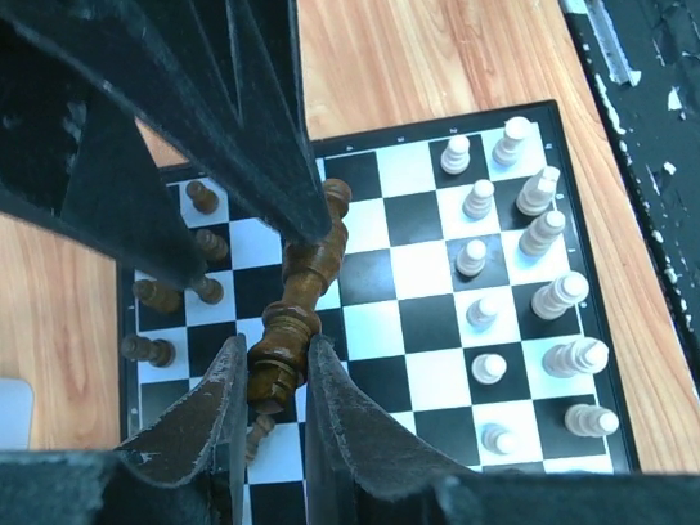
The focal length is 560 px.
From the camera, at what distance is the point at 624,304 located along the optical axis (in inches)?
13.13

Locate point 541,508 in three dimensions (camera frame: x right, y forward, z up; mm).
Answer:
(11, 34, -15)

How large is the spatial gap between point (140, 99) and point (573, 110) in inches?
12.81

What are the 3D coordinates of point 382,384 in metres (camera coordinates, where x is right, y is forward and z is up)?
(0.018, 0.315, -0.069)

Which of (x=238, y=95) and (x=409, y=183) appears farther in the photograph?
(x=409, y=183)

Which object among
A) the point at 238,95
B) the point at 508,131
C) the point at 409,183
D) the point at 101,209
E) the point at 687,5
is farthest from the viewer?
the point at 687,5

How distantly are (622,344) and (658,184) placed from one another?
99mm

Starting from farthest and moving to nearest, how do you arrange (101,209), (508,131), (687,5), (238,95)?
(687,5), (508,131), (101,209), (238,95)

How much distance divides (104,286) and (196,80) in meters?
0.292

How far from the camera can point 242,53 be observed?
0.407 feet

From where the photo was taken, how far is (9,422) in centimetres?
31.7

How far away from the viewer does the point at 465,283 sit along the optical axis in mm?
326

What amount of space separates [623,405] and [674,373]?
41 mm

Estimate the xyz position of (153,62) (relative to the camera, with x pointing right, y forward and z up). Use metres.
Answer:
(-0.035, 0.096, 0.035)

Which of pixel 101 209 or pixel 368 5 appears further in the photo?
pixel 368 5

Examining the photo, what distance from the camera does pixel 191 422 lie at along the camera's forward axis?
8.6 centimetres

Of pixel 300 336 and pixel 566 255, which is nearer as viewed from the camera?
pixel 300 336

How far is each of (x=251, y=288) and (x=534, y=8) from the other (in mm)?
262

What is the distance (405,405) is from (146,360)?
0.147m

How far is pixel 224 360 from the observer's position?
0.120 metres

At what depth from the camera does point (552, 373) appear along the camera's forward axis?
0.307m

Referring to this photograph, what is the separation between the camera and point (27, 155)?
123 millimetres

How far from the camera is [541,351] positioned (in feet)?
1.029
